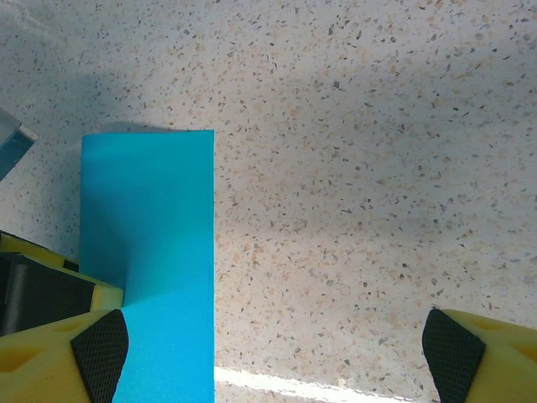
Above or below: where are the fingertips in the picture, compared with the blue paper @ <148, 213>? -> below
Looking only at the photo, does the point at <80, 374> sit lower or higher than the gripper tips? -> lower
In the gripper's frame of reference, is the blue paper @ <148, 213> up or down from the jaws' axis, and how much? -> down 3.0 centimeters
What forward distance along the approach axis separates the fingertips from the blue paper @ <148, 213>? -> 12.5 centimeters
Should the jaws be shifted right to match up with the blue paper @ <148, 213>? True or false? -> false
